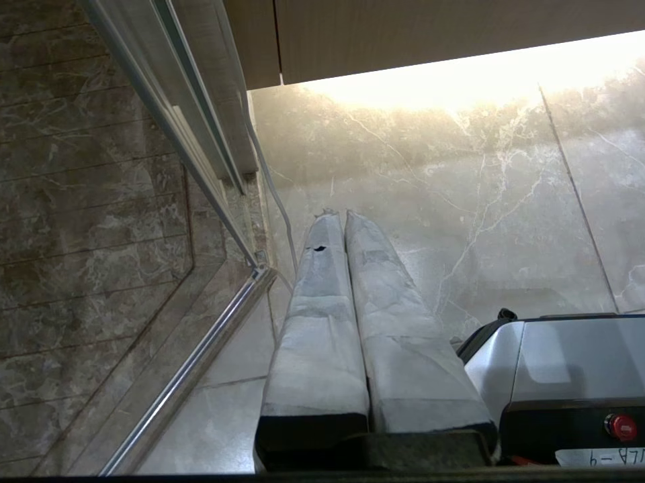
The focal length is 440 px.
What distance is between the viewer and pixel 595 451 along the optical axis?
1.601 feet

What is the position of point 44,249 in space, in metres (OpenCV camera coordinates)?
(-0.497, 0.014, 0.754)

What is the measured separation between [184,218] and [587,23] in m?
0.695

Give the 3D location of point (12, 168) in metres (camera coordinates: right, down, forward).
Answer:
(-0.588, -0.139, 0.802)

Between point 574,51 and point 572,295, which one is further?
point 574,51

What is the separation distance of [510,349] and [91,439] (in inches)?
24.88

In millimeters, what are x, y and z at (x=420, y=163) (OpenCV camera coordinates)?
(183, -147, 837)

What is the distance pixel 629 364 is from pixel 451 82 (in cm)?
59.9

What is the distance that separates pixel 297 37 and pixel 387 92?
36.8 cm

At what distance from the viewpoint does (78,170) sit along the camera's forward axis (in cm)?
80.5

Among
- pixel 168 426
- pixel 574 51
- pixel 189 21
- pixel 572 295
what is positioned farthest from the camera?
pixel 574 51

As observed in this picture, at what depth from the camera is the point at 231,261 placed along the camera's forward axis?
752 millimetres

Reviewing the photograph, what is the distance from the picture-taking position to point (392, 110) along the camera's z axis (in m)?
0.865

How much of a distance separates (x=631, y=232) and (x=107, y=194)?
958mm

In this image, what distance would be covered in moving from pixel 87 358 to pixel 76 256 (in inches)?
7.11

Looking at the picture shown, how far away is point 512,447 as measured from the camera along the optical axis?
0.486m

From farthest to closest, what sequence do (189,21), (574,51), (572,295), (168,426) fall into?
(574,51), (572,295), (168,426), (189,21)

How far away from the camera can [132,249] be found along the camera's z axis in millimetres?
761

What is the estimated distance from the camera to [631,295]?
0.780 metres

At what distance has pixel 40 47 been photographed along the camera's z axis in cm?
87.6

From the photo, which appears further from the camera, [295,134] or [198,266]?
[295,134]

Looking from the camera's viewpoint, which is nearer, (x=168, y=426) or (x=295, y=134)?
(x=168, y=426)

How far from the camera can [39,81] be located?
2.805 ft
